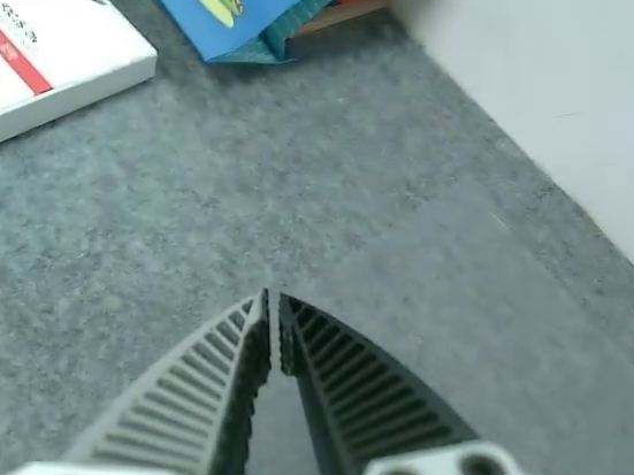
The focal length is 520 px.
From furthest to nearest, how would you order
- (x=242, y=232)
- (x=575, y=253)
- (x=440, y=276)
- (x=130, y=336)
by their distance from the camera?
(x=575, y=253) → (x=440, y=276) → (x=242, y=232) → (x=130, y=336)

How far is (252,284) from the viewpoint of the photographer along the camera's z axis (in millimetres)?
283

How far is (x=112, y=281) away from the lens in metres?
0.26

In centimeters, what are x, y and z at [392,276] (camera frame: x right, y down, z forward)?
(4.6, 2.4, 31.8)

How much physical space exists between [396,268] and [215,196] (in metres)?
0.12

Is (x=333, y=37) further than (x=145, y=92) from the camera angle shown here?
Yes

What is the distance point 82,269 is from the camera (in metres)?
0.25

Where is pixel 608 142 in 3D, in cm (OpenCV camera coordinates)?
(21.6, -7.1, 38.7)

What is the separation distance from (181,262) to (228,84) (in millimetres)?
136

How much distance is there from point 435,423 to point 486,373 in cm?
24.2

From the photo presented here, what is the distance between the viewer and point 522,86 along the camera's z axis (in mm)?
408

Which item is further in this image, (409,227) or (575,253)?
(575,253)

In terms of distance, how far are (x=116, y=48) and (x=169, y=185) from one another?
85 millimetres

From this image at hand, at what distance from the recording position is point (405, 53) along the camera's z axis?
429 mm

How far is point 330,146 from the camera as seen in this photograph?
351 millimetres

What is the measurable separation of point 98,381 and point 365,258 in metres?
0.16

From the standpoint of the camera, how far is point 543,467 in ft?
0.97

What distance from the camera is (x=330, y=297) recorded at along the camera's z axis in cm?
29.6

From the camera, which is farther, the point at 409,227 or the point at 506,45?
the point at 506,45

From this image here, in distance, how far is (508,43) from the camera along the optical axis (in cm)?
40.0

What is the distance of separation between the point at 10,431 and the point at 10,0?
8.89 inches

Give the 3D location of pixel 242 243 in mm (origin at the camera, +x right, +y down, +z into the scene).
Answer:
(-42, 3, 292)

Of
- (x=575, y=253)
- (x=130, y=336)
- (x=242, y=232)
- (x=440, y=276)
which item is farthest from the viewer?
(x=575, y=253)
